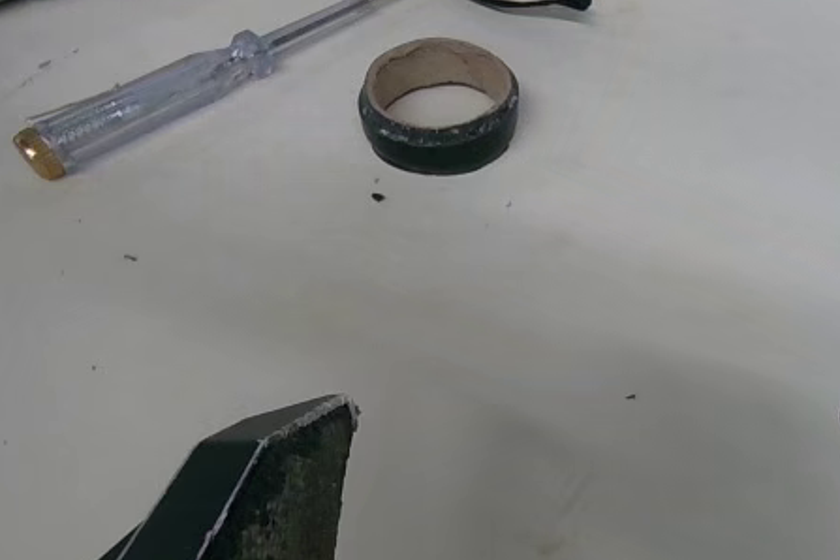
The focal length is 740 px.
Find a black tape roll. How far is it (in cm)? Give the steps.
Location: (474, 143)
Endpoints: (359, 106), (517, 106)
Size in the image = 517 − 359 = 158 px
Real size ≈ 4.2 cm
Depth = focal length × real size ÷ size in the image = 740 × 4.2 ÷ 158 = 19.7 cm
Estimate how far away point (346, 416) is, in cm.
10.1
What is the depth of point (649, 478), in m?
0.147
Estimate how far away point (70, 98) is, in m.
0.220
